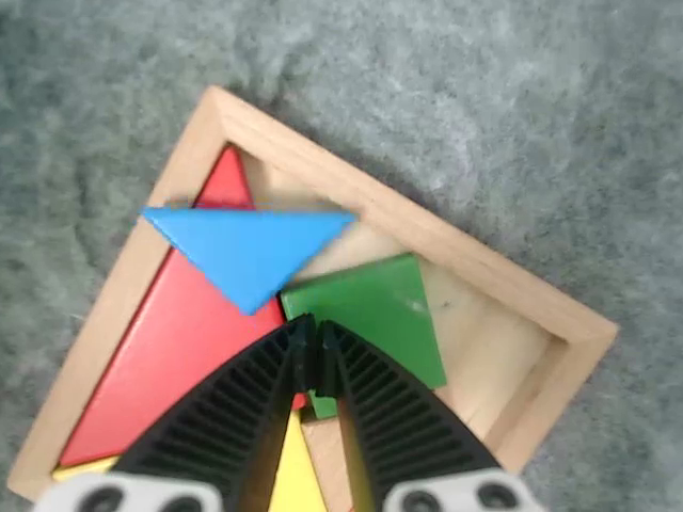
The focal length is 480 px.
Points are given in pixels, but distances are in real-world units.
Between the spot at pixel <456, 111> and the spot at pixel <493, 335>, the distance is 6 centimetres.
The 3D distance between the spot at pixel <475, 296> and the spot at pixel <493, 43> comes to 7 centimetres.
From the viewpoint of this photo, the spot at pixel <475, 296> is 13 centimetres away.
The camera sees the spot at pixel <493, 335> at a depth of 14 centimetres.
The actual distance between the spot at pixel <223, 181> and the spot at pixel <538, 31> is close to 9 centimetres.
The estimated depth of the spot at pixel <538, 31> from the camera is 12 centimetres.
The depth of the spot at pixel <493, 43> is 12 centimetres.
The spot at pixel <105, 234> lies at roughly 13 centimetres from the camera.
